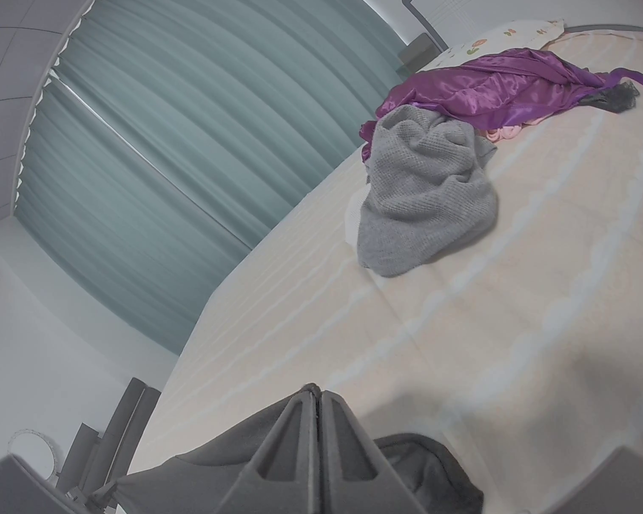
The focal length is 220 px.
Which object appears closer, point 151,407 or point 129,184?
point 129,184

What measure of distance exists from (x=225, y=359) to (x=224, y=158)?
1.248 meters

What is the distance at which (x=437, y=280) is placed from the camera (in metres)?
0.182

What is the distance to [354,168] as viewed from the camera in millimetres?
731

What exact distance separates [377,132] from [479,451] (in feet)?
0.909

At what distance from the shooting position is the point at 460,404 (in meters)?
0.101

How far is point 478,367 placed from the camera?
110 millimetres

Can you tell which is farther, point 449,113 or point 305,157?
point 305,157

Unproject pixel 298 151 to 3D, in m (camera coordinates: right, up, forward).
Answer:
(-0.133, 0.642, 1.282)

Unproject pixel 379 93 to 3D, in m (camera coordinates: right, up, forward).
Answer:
(0.361, 1.017, 1.188)

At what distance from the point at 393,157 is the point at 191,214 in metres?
1.523

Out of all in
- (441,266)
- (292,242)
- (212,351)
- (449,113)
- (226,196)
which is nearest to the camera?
(441,266)

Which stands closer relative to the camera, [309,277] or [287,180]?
[309,277]

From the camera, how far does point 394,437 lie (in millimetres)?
108

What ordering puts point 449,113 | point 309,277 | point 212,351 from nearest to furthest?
point 449,113
point 309,277
point 212,351

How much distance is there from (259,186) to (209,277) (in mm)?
805

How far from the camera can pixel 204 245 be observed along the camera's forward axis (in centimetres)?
146.9

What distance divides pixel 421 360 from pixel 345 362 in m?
0.076

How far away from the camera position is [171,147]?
1.169 meters

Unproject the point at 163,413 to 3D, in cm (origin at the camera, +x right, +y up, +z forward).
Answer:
(-49.6, -47.9, 48.3)

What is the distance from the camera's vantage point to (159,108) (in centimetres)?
104.4

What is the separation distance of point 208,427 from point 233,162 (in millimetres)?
1369

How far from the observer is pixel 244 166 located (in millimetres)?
1285
